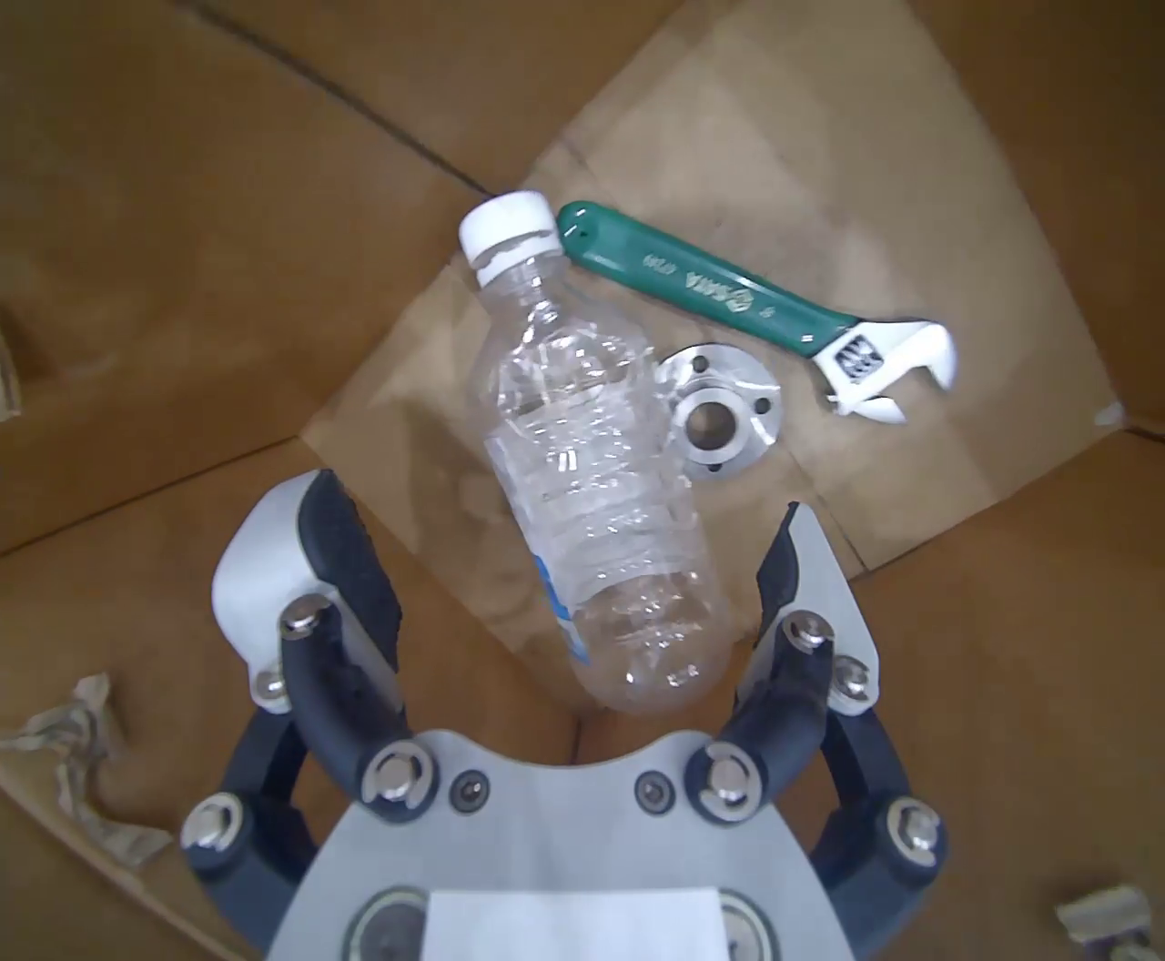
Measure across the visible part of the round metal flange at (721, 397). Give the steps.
Real size ≈ 5.3 cm
Opposite edges: (705, 344), (744, 468)
Apparent size = √((744 − 705)² + (468 − 344)²) = 130 px
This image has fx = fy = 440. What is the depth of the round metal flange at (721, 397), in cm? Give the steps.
Depth = focal length × real size / apparent size = 440 × 5.3 / 130 = 17.9 cm
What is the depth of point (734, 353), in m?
0.17
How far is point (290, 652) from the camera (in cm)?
7.2
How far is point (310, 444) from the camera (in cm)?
22.0
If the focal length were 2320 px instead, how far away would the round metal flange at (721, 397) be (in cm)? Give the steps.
Depth = focal length × real size / apparent size = 2320 × 5.3 / 130 = 94.6 cm
